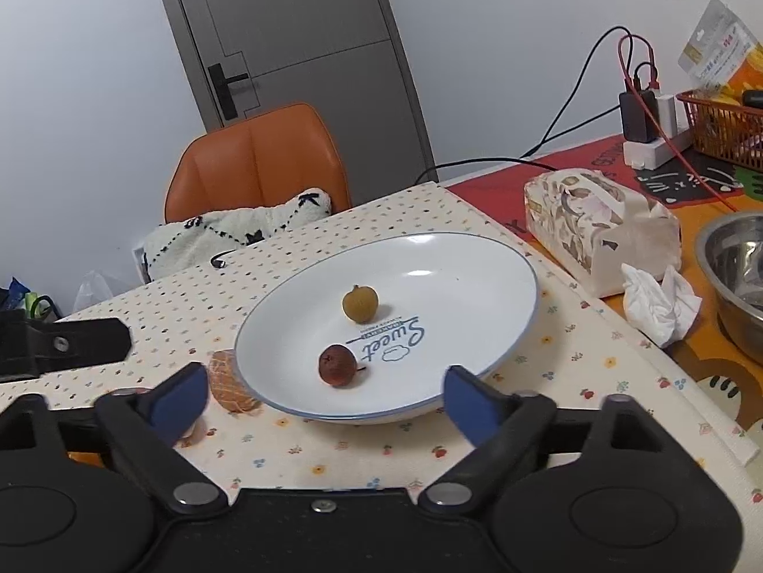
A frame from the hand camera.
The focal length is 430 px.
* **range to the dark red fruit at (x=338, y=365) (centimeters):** 25.8
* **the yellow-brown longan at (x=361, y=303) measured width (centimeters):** 2.7
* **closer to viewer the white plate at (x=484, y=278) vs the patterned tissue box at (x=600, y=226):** patterned tissue box
